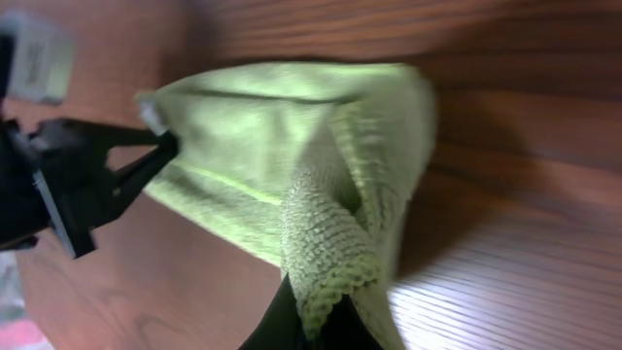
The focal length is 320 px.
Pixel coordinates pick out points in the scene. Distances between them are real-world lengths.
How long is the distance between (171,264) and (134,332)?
0.505ft

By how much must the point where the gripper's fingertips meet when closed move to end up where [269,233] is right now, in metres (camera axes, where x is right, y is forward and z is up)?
(-0.024, 0.102, -0.003)

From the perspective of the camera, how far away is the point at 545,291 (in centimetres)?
12.9

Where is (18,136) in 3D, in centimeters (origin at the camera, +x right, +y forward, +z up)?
(-17.2, 18.6, 2.2)

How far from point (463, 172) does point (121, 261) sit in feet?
1.258

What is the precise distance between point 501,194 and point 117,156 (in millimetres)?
346

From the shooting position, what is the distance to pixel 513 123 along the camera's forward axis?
4.96 inches

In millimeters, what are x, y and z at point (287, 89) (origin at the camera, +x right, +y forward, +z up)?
(-12, 179, 47)

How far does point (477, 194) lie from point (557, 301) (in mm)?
52

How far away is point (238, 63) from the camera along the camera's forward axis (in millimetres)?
209

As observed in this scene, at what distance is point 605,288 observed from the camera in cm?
11.7

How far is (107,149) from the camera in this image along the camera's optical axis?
20.5 centimetres

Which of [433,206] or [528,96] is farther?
[433,206]

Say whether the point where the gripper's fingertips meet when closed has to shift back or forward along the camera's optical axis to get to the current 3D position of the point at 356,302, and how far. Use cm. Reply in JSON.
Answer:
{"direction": "back", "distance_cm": 2.7}

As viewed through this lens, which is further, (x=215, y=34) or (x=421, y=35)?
(x=215, y=34)

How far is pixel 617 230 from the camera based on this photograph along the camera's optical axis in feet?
0.371

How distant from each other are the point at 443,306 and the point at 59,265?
61.6 cm

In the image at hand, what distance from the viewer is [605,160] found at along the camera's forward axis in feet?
0.367

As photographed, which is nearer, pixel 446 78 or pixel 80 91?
pixel 446 78

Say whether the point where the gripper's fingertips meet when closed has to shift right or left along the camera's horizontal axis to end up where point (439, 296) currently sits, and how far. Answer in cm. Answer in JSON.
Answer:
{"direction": "right", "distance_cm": 6.5}

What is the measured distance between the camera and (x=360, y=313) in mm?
65

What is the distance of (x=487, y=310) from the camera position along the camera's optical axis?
0.468 feet

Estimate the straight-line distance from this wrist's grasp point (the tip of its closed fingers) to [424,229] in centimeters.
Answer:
8.3

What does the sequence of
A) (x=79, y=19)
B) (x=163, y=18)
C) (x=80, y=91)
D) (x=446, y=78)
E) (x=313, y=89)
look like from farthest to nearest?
(x=80, y=91), (x=79, y=19), (x=163, y=18), (x=313, y=89), (x=446, y=78)

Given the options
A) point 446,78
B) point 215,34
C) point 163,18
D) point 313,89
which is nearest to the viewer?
point 446,78

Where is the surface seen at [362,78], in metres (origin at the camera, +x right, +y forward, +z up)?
(0.027, 0.155, 0.047)
